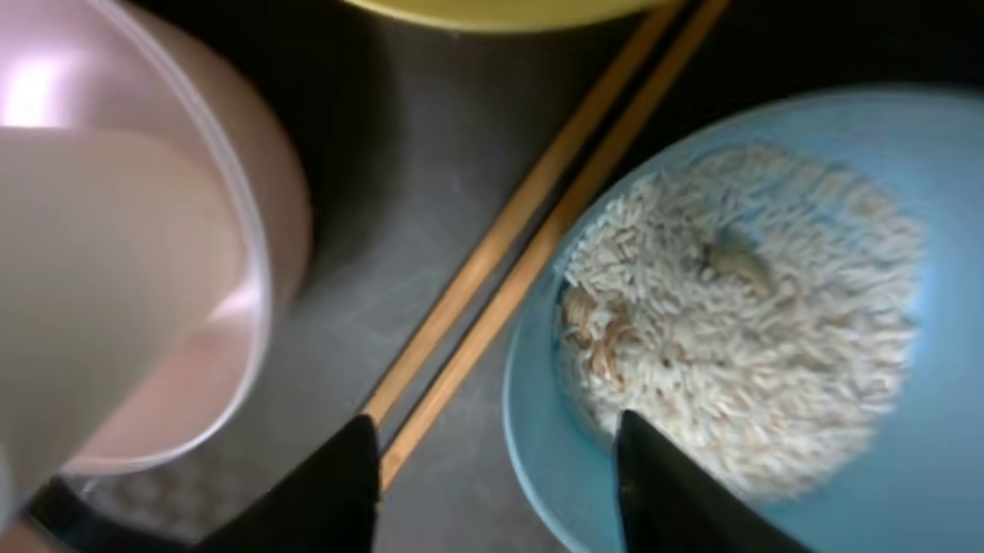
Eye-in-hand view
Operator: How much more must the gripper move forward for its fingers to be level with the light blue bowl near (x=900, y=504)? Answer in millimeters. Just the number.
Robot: 28
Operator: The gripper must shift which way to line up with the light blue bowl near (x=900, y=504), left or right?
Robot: right
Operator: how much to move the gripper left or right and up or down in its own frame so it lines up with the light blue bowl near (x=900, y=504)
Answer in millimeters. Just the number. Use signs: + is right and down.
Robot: 116, 45
